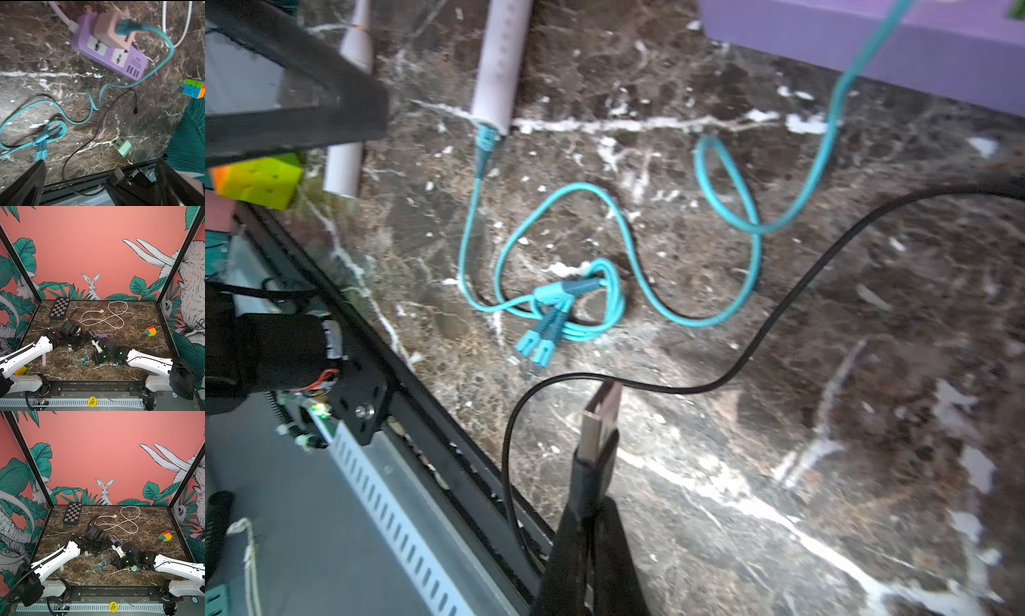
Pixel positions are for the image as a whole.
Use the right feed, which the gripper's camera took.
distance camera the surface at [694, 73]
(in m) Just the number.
0.183
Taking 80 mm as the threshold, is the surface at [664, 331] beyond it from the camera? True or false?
true
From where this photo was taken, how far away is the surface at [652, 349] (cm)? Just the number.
18.7
